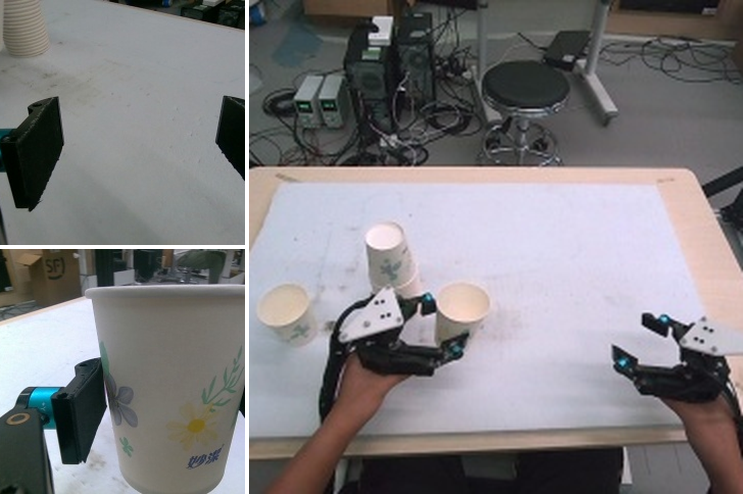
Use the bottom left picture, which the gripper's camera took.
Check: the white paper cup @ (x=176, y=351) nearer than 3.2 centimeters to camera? nope
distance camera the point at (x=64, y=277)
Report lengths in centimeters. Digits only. 242.4
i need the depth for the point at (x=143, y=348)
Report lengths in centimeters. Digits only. 7.2
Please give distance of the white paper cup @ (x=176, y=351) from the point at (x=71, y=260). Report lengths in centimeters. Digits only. 266.7
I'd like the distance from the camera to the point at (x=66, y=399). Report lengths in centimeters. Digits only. 7.2
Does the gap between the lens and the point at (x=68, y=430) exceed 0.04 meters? yep
